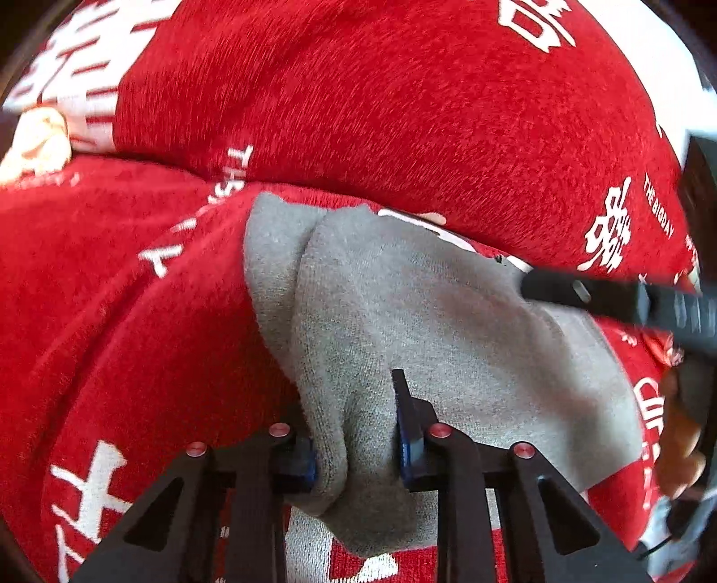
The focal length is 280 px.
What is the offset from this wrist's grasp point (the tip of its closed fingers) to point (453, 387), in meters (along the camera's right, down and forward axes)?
(0.051, 0.010, 0.010)

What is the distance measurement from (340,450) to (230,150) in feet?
1.025

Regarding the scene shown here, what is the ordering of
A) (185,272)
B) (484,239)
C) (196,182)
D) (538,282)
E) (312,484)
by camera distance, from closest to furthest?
(312,484) → (538,282) → (185,272) → (196,182) → (484,239)

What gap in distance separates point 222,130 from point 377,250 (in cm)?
22.4

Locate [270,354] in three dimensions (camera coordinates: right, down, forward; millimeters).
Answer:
(-47, 25, 138)

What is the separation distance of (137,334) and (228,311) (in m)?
0.063

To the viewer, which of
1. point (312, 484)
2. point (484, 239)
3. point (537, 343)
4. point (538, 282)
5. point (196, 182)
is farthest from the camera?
point (484, 239)

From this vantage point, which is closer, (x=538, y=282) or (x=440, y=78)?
(x=538, y=282)

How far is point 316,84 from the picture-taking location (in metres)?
0.203

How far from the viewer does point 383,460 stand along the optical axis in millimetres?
80

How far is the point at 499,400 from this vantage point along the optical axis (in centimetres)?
14.2

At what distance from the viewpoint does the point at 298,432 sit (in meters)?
0.080

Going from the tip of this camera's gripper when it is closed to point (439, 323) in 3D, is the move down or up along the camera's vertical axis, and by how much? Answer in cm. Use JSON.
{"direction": "up", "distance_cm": 2.4}

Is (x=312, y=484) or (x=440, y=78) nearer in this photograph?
(x=312, y=484)

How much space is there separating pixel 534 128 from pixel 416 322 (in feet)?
0.939

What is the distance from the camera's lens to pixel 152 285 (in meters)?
0.153

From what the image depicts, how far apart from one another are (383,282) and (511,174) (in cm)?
23.1

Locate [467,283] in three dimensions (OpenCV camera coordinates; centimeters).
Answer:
(8.9, -1.9, 21.9)

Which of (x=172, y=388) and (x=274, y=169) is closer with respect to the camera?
(x=172, y=388)

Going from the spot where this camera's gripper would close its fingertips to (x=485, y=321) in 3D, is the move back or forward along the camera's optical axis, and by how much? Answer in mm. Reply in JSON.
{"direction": "forward", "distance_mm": 61}

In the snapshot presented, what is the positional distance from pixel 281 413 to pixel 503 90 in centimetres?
35.7

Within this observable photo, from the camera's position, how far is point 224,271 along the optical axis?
17.3cm

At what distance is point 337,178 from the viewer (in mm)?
283

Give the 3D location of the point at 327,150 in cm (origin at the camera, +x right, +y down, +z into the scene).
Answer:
(-3.5, -16.2, 25.4)

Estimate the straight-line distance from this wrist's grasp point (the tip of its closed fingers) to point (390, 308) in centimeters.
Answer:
5.4

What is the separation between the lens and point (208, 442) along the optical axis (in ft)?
0.324

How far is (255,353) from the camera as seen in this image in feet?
0.449
